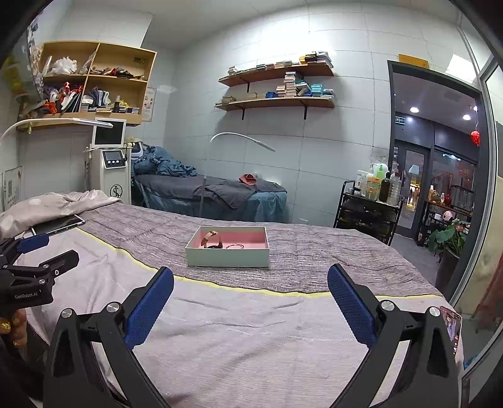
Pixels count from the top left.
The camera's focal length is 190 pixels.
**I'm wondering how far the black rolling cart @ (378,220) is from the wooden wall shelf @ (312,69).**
I'd say 128.6 centimetres.

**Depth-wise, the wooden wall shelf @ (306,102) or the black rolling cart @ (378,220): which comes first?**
Looks like the black rolling cart.

